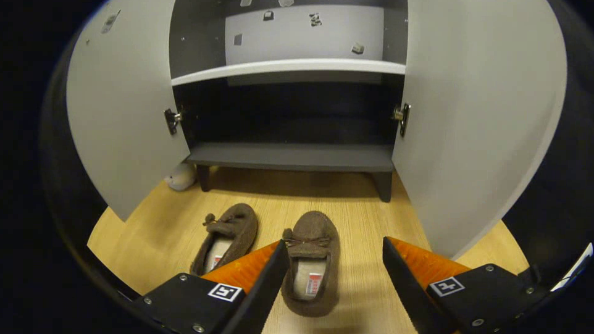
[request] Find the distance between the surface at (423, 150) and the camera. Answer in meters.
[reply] 0.263 meters or so.
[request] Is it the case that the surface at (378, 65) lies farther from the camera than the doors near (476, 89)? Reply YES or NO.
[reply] YES
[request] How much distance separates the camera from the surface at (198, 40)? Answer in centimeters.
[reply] I'd estimate 39.5 centimeters.
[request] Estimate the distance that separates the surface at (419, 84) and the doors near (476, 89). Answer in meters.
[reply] 0.142 meters
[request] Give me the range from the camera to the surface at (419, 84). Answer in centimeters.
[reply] I'd estimate 24.2 centimeters.
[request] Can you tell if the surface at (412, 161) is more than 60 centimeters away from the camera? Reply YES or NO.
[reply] NO
